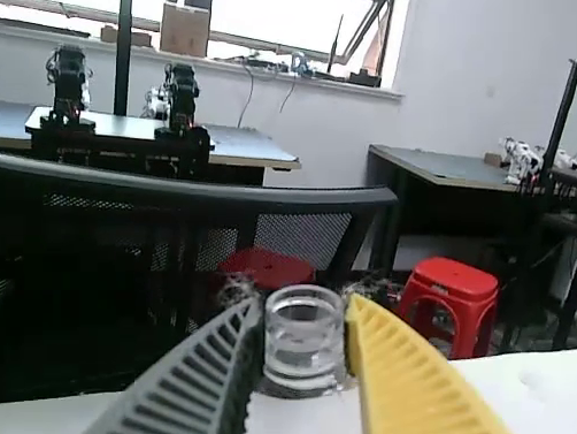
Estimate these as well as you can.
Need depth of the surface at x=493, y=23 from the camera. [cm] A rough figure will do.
It's roughly 262 centimeters from the lens.

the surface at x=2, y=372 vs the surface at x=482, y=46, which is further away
I think the surface at x=482, y=46.

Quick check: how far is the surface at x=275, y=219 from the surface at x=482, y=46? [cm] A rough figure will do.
roughly 247 centimeters

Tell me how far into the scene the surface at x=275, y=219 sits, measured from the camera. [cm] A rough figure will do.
60 centimeters or so.

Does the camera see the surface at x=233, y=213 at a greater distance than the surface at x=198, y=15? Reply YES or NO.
NO

